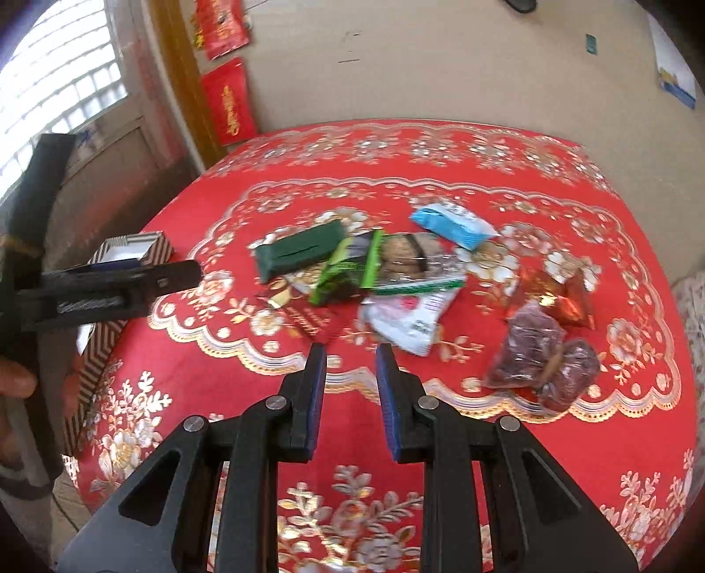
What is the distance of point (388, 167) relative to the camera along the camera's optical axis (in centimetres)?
36.7

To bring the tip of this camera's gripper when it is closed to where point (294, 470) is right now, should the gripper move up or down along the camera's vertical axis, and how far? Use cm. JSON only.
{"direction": "down", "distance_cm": 7.8}

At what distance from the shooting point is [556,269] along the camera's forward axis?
0.200 m

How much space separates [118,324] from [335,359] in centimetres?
27.4

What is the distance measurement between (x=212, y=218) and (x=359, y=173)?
229 mm

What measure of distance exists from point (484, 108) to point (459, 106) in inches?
2.20

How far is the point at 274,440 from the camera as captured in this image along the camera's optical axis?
63 mm

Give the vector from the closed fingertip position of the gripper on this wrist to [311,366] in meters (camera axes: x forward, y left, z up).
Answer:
(-0.032, 0.015, 0.008)

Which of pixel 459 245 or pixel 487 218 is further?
pixel 487 218

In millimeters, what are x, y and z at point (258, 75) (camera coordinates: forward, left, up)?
(527, 240, 566)

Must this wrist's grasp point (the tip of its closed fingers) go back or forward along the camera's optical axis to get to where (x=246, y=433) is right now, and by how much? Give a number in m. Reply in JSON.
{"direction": "back", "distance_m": 0.070}

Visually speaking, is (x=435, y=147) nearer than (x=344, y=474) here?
No

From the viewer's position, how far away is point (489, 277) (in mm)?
211

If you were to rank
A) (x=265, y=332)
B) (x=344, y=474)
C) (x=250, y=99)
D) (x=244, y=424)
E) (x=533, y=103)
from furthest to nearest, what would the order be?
1. (x=250, y=99)
2. (x=533, y=103)
3. (x=265, y=332)
4. (x=344, y=474)
5. (x=244, y=424)

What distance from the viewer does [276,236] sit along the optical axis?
29.7 centimetres

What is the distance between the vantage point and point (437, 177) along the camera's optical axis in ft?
1.077

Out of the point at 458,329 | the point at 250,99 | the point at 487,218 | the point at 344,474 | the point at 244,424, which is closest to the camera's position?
the point at 244,424

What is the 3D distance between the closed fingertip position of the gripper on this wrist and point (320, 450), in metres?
0.070

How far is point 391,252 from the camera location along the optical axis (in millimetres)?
197

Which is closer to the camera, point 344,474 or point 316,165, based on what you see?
point 344,474

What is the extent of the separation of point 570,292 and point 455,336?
9.7 centimetres

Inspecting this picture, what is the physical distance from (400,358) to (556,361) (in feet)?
0.346

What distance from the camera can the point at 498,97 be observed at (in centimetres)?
41.2

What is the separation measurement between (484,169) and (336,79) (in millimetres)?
431

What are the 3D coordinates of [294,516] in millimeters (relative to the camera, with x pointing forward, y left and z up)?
(119, 33, -139)

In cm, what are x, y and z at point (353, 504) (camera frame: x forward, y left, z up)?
(12.2, -0.2, -12.7)

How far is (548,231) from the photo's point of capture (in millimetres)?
233
